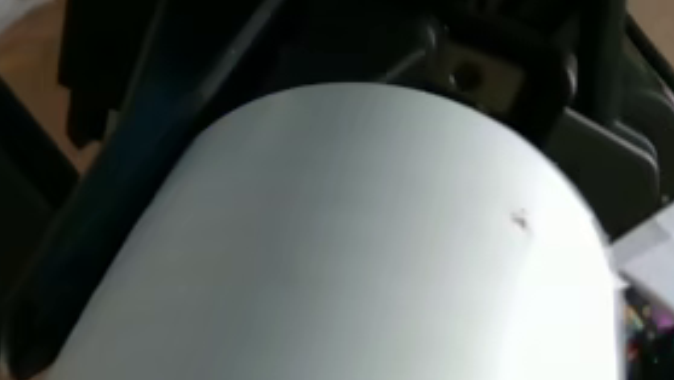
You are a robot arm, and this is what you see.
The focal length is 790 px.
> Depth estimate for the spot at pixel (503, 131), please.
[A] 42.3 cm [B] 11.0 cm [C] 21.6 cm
[B]
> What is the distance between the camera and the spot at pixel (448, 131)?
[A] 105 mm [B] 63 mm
[A]
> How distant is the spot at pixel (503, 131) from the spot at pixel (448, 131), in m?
0.010 m
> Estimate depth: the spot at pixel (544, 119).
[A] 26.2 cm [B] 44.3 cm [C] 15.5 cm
[C]
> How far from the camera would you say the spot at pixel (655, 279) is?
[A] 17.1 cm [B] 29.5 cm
[B]
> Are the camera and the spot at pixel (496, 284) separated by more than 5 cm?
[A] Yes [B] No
[A]
